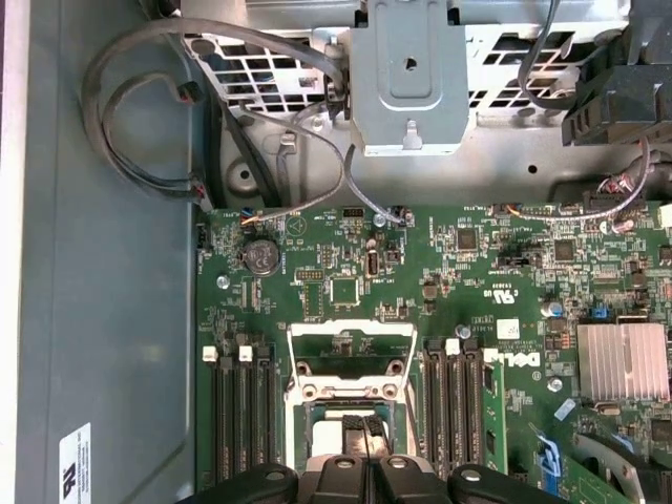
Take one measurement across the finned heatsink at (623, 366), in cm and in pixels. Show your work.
Real size ≈ 4.3 cm
Opposite edges: (622, 323), (624, 400)
Size in pixels = √((624 − 622)² + (400 − 323)²) = 77 px
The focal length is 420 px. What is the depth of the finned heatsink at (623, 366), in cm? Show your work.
Depth = focal length × real size ÷ size in pixels = 420 × 4.3 ÷ 77 = 23.5 cm
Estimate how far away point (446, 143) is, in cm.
17.0
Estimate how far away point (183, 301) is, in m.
0.237
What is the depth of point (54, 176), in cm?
13.1
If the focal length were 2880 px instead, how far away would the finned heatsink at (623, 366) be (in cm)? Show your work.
Depth = focal length × real size ÷ size in pixels = 2880 × 4.3 ÷ 77 = 160.8 cm
